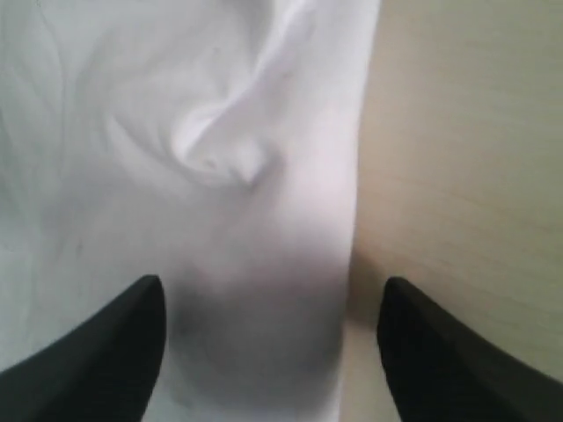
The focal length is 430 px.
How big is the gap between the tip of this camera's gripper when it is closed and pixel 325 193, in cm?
3.5

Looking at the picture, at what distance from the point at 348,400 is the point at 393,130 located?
0.080 metres

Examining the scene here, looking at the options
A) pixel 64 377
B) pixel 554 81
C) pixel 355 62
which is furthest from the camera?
pixel 355 62

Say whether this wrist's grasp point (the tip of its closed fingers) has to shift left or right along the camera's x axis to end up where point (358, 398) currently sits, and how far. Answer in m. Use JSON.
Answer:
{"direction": "right", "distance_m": 0.023}

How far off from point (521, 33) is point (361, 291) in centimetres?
7.7

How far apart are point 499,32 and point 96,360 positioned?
110 millimetres

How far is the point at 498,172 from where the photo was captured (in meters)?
0.104

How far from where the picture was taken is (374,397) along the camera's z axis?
0.125 meters

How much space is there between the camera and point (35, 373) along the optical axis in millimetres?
70

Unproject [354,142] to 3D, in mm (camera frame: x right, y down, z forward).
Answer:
(21, -14, 123)

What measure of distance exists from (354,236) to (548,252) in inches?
1.88

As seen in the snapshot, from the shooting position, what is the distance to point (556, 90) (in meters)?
0.097

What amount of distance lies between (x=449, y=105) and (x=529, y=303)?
0.051 meters

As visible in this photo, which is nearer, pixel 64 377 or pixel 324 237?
pixel 64 377

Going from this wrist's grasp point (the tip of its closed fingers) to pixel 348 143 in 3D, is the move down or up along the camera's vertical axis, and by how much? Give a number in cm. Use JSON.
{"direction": "up", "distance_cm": 4.6}

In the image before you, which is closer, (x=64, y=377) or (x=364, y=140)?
(x=64, y=377)

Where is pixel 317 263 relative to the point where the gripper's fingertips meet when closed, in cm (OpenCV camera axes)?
(1.1, -1.1, 0.7)

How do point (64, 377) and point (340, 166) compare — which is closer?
point (64, 377)

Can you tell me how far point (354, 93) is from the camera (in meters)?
0.122

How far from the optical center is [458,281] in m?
0.110

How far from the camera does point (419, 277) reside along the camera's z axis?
4.57 inches

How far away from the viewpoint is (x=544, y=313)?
10.0 centimetres

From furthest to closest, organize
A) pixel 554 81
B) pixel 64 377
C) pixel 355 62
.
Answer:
pixel 355 62 > pixel 554 81 > pixel 64 377

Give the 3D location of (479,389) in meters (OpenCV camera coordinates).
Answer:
(0.032, 0.032, 0.071)

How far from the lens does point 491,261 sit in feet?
0.347

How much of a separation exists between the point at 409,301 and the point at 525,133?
0.155 feet

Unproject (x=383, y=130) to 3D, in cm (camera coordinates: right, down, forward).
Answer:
(2.8, -1.7, 12.0)
